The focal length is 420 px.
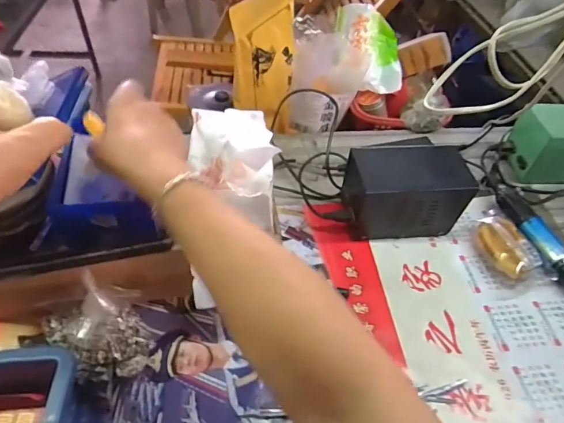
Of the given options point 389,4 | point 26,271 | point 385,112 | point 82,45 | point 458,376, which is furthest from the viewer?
point 82,45

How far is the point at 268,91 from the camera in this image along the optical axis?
714 millimetres

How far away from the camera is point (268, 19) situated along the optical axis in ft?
2.263

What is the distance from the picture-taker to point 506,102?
45.4 cm

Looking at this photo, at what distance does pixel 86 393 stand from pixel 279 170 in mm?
421

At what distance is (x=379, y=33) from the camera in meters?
0.808

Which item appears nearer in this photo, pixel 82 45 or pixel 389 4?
pixel 389 4

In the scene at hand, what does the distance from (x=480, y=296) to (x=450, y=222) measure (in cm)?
11.4

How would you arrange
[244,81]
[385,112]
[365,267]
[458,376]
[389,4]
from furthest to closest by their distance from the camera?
[389,4] > [385,112] > [244,81] > [365,267] > [458,376]

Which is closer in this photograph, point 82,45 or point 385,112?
point 385,112

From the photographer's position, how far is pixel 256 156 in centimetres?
42.4

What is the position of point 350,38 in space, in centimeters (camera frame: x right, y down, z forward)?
(13.4, -33.6, 81.1)

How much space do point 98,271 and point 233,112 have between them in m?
0.239

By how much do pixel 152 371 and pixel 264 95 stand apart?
1.513 ft

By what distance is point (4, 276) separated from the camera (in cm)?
42.1

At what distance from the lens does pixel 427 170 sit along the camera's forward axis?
22.20 inches

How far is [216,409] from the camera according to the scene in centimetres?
44.7

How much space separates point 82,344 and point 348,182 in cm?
40.0

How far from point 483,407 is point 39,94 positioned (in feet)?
1.762

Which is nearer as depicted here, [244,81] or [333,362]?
[333,362]

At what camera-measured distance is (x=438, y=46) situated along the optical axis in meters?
0.861

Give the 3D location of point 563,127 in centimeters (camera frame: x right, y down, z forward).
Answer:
(48.5, -14.5, 70.4)

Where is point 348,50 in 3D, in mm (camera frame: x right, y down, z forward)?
(131, -315, 814)
